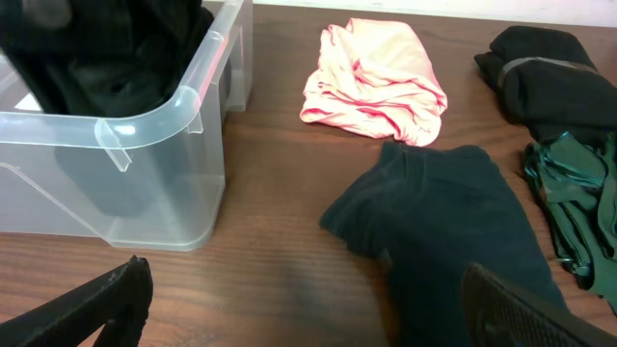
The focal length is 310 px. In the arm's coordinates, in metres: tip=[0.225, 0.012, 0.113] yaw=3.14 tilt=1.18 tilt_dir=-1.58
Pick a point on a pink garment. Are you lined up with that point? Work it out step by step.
Pink garment: at (373, 93)
Spot straight below the gripper: below the picture
Gap right in the picture ≈ 0.070 m
Gap up in the picture ≈ 0.241 m
Picture right, in the arm's axes = (cos(yaw), sin(yaw)) = (cos(3.14), sin(3.14)) = (-1.000, 0.002)
Picture up, in the arm's axes = (-sin(yaw), cos(yaw)) = (-0.002, -1.000)
Move = gap right × picture right + gap up × picture up = 0.070 × (-1.000, 0.002) + 0.241 × (-0.002, -1.000) = (-0.070, -0.241) m
Target = tip + move = (0.225, 0.012) + (-0.070, -0.241) = (0.155, -0.229) m
Distance to move = √((-0.070)² + (-0.241)²) = 0.251 m
Lined up (within 0.02 m)? 0.251 ≥ 0.02, so no
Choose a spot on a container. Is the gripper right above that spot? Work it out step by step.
Container: at (114, 179)
Spot straight below the gripper: below the picture
Gap right in the picture ≈ -0.096 m
Gap up in the picture ≈ 0.064 m
Picture right, in the arm's axes = (cos(yaw), sin(yaw)) = (cos(3.14), sin(3.14)) = (-1.000, 0.002)
Picture up, in the arm's axes = (-sin(yaw), cos(yaw)) = (-0.002, -1.000)
Move = gap right × picture right + gap up × picture up = -0.096 × (-1.000, 0.002) + 0.064 × (-0.002, -1.000) = (0.096, -0.064) m
Target = tip + move = (0.225, 0.012) + (0.096, -0.064) = (0.321, -0.052) m
Distance to move = √(0.096² + (-0.064)²) = 0.115 m
Lined up (within 0.02 m)? 0.115 ≥ 0.02, so no
